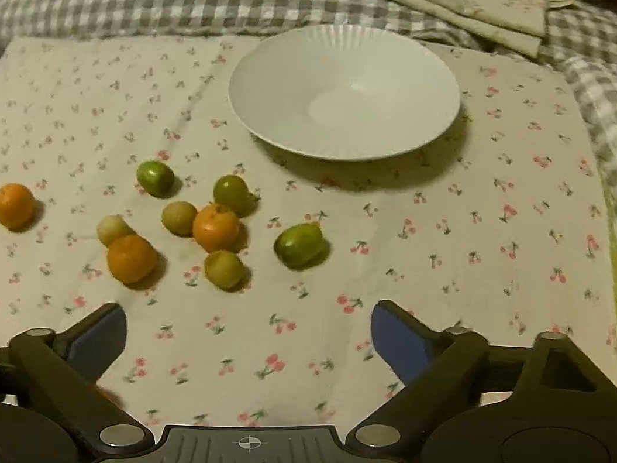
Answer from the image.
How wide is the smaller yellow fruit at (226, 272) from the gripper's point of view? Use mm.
28 mm.

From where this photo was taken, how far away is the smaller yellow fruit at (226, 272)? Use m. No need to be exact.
0.28 m.

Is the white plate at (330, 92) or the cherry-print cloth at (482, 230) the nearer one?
The cherry-print cloth.

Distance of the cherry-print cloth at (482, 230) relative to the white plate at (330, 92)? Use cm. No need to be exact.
20 cm.

